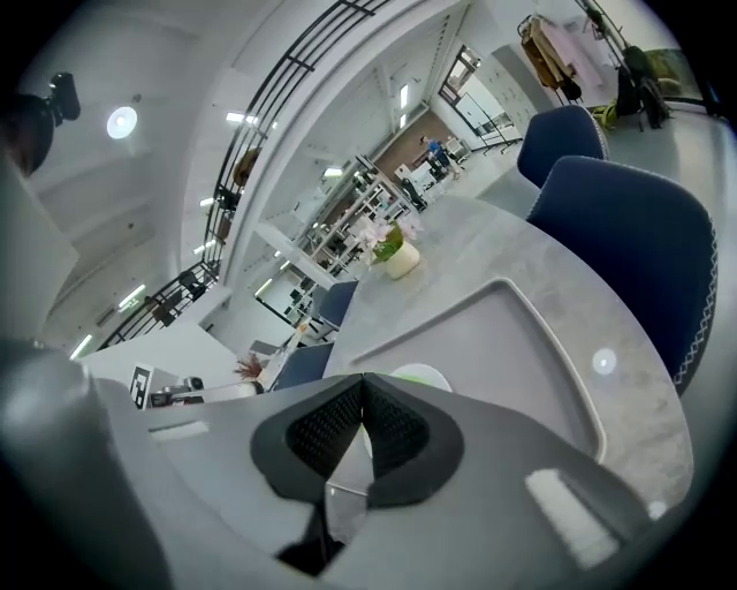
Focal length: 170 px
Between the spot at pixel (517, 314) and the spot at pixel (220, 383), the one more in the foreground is the spot at pixel (517, 314).
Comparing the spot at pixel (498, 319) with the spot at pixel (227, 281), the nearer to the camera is the spot at pixel (498, 319).
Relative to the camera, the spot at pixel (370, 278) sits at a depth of three feet.
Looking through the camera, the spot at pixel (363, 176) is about eight feet away.
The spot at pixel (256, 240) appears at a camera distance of twelve feet.
